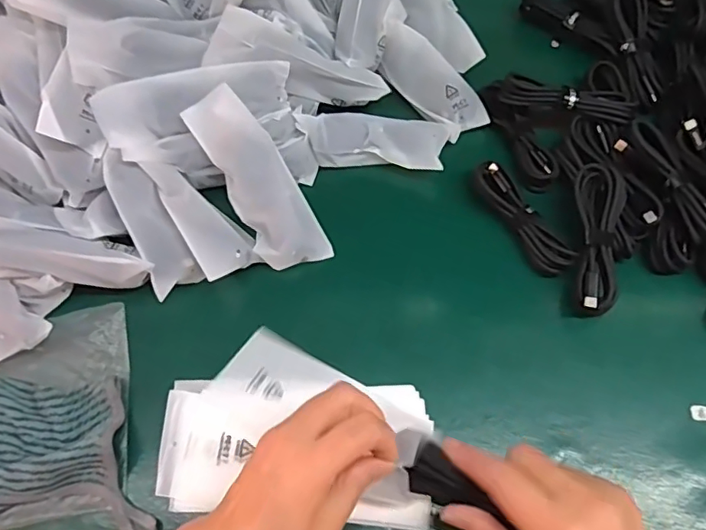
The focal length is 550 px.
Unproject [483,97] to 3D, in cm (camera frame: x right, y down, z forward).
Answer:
(11.5, -14.9, 48.4)

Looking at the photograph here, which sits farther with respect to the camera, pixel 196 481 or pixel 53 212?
pixel 53 212

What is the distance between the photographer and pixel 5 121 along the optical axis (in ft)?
1.40

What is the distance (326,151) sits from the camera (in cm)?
46.4

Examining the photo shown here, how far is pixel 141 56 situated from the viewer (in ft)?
1.39

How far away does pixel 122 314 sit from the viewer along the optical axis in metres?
0.42

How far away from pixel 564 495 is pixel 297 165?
0.31m

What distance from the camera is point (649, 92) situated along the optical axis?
0.47 m

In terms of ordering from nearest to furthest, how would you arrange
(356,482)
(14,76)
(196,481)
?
1. (356,482)
2. (196,481)
3. (14,76)

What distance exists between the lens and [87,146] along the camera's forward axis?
16.61 inches

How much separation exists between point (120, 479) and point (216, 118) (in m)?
0.27

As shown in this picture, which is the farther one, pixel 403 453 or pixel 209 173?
pixel 209 173

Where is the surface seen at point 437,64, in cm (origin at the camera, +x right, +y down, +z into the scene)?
(7.3, -17.3, 46.9)

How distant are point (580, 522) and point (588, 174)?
0.25 m

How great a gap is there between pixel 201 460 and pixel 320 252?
0.570 ft

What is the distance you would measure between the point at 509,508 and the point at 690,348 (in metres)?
0.21

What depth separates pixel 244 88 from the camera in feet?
1.46

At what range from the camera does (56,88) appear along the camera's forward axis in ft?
1.34

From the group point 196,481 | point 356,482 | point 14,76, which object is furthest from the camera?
point 14,76

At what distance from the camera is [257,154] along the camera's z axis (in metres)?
0.42

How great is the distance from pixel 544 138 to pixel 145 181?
335 mm

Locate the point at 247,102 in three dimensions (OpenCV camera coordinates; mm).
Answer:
(-86, -133, 445)

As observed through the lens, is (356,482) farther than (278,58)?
No
